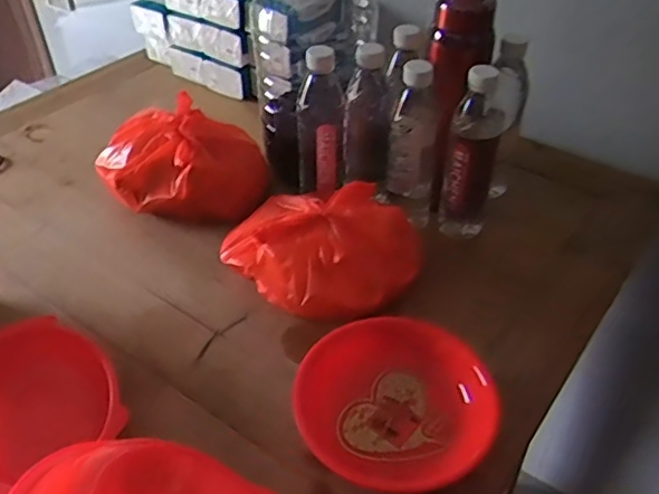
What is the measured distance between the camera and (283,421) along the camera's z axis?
2.094 ft

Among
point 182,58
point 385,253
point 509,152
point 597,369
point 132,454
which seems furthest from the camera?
point 597,369

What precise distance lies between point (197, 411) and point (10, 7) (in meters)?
1.443

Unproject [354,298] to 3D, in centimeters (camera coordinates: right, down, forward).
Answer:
(2.8, 5.8, 72.0)

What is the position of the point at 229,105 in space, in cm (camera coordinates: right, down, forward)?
(-17.5, -24.7, 112.1)

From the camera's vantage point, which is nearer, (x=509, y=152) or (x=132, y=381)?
(x=132, y=381)

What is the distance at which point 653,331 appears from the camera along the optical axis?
120.9 cm

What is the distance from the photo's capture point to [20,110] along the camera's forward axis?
43.45 inches

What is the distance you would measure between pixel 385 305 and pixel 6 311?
0.429 metres

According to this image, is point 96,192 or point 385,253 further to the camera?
point 96,192

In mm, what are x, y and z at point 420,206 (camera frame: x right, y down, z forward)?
(122, -55, 857)

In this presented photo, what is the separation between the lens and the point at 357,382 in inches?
25.56

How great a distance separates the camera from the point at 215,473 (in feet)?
1.409

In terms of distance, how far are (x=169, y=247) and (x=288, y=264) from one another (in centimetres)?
19.4

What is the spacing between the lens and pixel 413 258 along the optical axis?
75.9 cm

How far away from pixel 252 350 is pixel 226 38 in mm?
568

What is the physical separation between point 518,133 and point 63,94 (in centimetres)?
79.1

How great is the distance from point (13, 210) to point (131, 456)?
58.2 cm

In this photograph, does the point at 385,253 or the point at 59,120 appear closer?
the point at 385,253

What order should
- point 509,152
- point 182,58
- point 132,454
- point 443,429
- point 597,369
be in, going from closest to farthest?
point 132,454
point 443,429
point 509,152
point 182,58
point 597,369

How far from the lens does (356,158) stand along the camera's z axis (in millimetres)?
888

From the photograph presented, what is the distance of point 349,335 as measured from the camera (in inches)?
26.27

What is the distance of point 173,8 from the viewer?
1.080m
